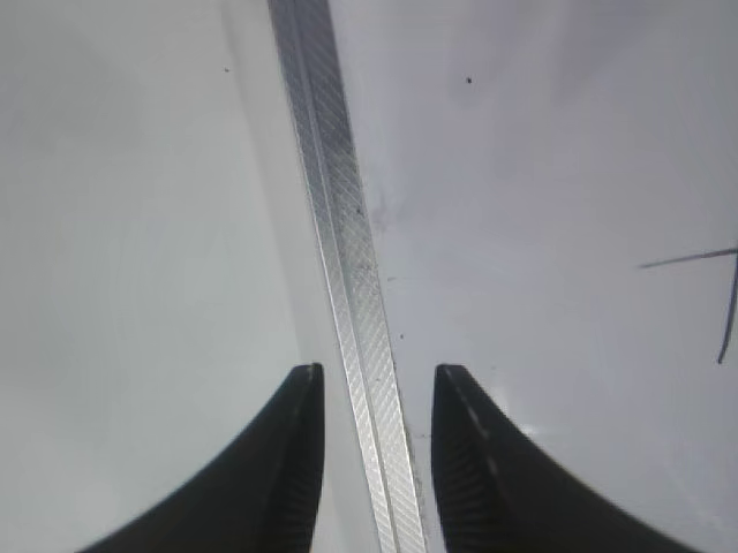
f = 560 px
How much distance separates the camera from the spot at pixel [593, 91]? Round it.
0.20 meters from the camera.
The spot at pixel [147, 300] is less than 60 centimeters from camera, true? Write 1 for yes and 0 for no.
1
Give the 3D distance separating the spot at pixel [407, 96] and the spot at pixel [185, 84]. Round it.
About 0.08 meters apart.
